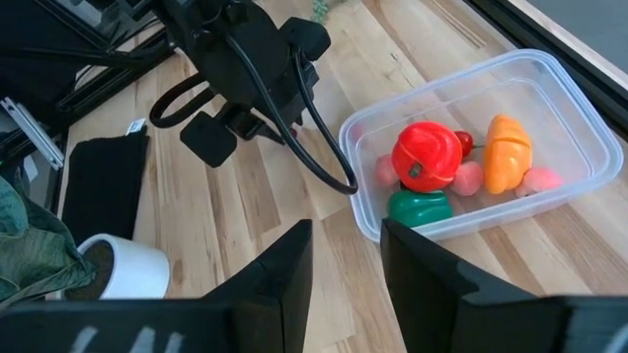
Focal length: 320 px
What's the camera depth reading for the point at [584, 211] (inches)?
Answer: Somewhere near 10.1 in.
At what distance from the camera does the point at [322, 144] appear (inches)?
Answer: 15.6 in or so.
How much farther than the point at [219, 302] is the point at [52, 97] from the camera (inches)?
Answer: Estimated 25.6 in.
